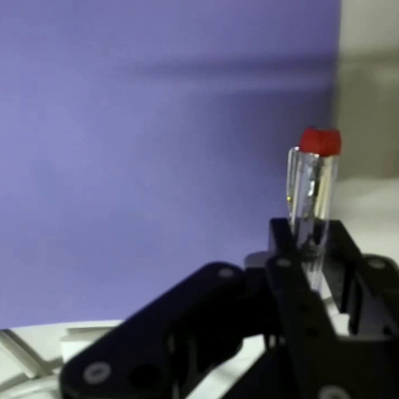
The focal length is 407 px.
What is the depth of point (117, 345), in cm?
8.9
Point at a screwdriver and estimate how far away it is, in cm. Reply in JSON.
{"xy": [314, 186], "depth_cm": 15.0}
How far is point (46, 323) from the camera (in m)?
0.25
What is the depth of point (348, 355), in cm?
8.4
